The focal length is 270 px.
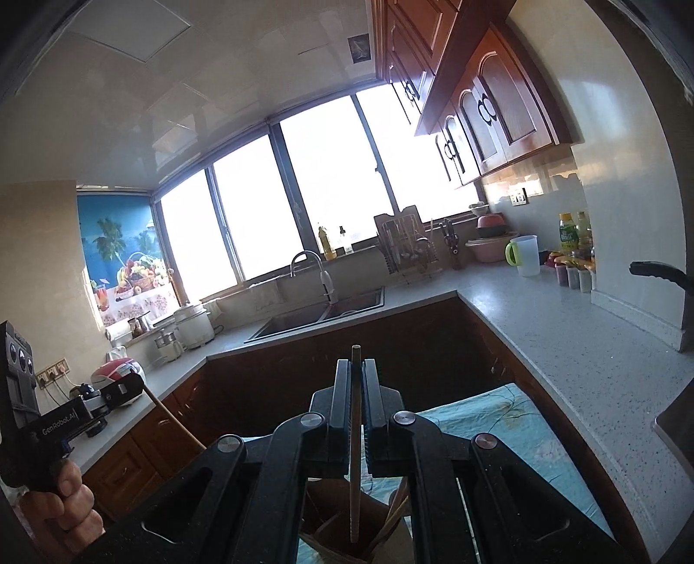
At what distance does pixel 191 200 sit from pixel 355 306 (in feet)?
5.814

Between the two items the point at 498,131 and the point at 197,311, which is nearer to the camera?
the point at 498,131

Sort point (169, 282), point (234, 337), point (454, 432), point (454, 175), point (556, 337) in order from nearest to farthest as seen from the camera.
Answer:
point (454, 432) → point (556, 337) → point (454, 175) → point (234, 337) → point (169, 282)

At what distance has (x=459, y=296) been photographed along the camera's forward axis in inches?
43.58

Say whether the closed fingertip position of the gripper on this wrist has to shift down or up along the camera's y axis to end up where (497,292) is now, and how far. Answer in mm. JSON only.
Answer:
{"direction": "up", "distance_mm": 57}

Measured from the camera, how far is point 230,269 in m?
2.044

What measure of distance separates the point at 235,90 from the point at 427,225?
159.2cm

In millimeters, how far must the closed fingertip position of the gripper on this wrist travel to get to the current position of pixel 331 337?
1160

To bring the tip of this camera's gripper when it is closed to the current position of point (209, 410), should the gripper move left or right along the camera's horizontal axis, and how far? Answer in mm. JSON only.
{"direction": "left", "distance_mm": 822}

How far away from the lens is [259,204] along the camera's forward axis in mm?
1912

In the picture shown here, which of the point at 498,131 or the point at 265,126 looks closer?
the point at 498,131

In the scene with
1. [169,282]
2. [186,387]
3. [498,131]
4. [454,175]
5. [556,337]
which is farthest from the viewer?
[169,282]

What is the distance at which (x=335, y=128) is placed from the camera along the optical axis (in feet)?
5.605

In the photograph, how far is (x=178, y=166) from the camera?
1.798 meters

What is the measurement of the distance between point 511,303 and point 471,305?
6.42 inches

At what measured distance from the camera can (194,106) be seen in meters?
1.130

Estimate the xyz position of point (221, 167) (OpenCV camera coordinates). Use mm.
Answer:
(-1100, -1098, 1867)

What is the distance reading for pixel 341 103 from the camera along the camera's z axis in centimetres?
164.8

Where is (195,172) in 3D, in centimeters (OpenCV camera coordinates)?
(-136.4, -109.3, 185.0)

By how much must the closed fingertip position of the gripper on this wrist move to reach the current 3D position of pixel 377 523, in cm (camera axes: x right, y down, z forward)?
(2.7, 21.6, 8.9)

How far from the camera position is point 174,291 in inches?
80.91

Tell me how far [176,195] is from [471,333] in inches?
100.56

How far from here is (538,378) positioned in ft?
1.454

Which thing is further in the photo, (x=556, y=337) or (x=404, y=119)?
(x=404, y=119)

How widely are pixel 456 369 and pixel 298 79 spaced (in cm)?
201.7

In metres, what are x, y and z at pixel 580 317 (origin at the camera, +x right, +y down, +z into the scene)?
(0.619, 0.053, 0.526)

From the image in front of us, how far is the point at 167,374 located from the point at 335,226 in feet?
4.798
